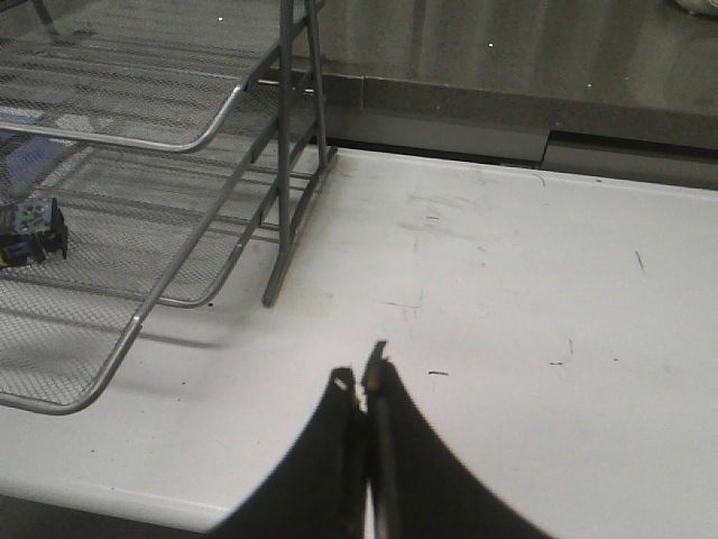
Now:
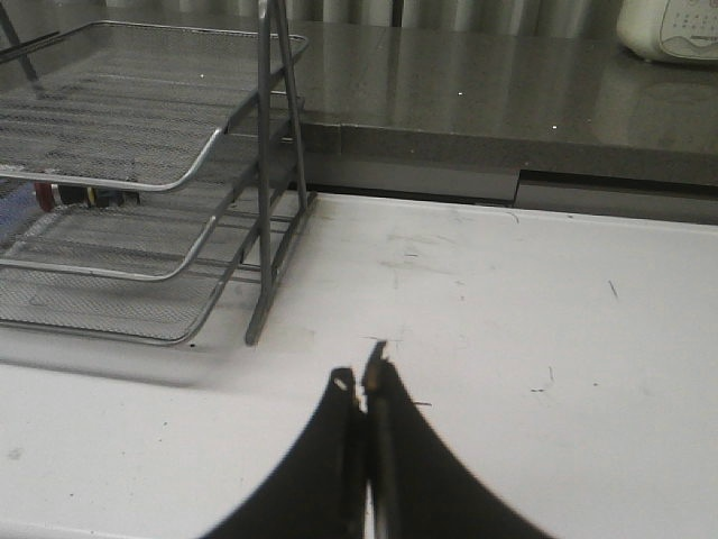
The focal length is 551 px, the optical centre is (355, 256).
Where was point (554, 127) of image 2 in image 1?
[589, 85]
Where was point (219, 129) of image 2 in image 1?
[239, 86]
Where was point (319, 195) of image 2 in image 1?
[339, 151]
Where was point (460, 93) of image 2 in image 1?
[490, 45]
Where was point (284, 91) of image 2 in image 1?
[306, 41]
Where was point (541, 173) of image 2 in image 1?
[571, 134]
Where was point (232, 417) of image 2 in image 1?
[249, 379]
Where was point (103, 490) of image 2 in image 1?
[123, 447]
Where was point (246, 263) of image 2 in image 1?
[265, 222]
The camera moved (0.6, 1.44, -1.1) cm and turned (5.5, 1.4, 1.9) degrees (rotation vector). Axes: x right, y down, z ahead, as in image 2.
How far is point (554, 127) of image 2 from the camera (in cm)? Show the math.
Match in image 1: (589, 85)
Lens distortion: small
With the camera's turn undone = (589, 85) rotated by (-5.5, -1.4, -1.9) degrees = (563, 136)
Shift in x = 563 - 554 = 9 px, too small to triangulate
Estimated depth ≈ 67.6 cm
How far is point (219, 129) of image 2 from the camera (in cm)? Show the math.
Match in image 1: (239, 86)
Lens distortion: small
With the camera's turn undone = (239, 86) rotated by (-5.5, -1.4, -1.9) degrees = (223, 146)
Shift in y = 146 - 129 = 17 px
Pixels from centre = 146 - 256 = -110 px
Depth = (focal length * move down - pixels from centre * move ahead) / shift = (551 * 1.44 - (-110) * (-1.1)) / 17 = (793.44 - 121) / 17 = 672.44 / 17 = 39.6 cm
